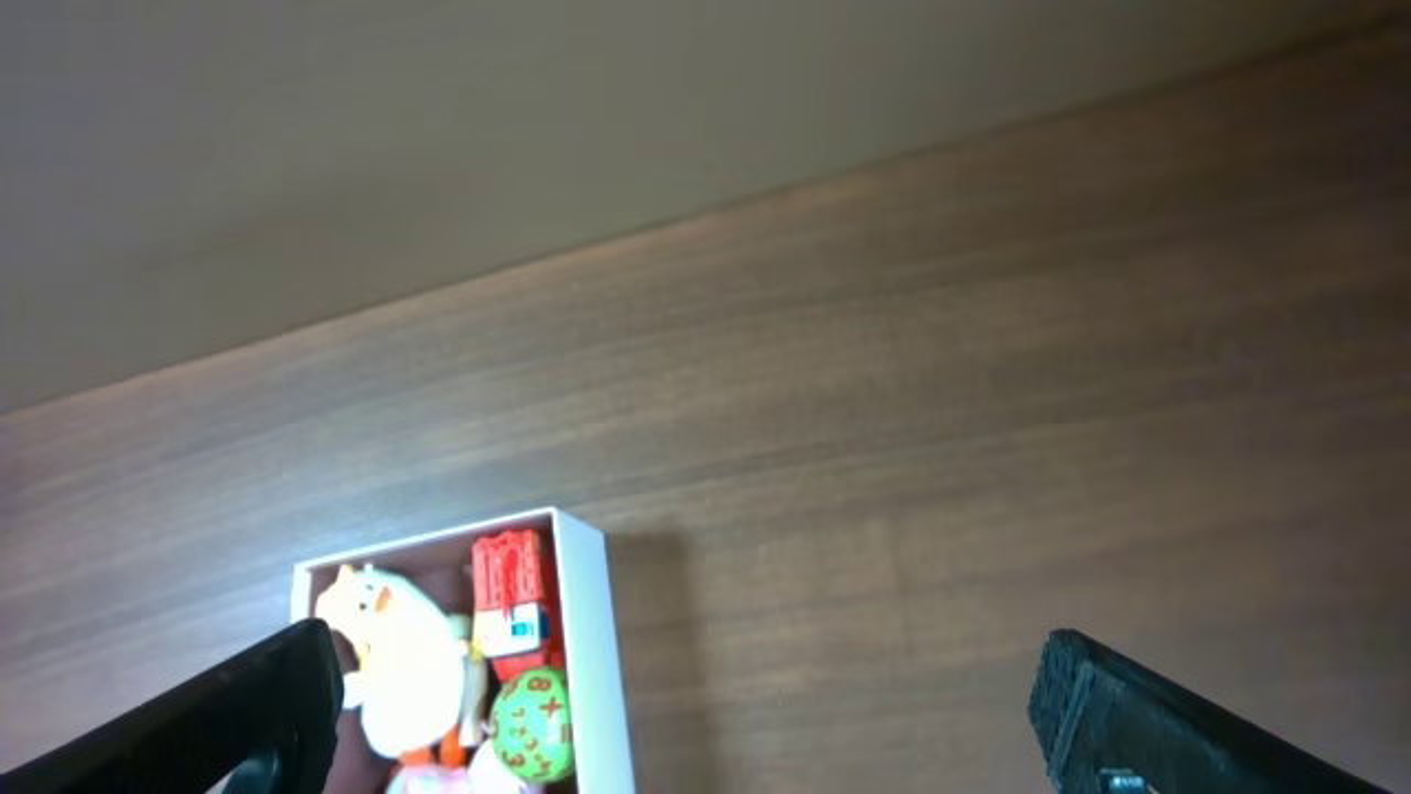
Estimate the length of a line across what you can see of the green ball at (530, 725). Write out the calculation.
Real span ~ 4.8 cm
Edge pixels: (490, 730), (569, 722)
Apparent span = sqrt((569 - 490)**2 + (730 - 722)**2) = 79 px
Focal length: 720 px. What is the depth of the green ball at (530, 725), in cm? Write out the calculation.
Depth = focal length * real span / apparent span = 720 * 4.8 / 79 = 43.7 cm
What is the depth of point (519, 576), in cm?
46.3
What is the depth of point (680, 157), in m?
0.556
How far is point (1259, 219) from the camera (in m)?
0.511
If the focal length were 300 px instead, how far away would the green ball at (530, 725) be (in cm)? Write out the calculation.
Depth = focal length * real span / apparent span = 300 * 4.8 / 79 = 18.2 cm
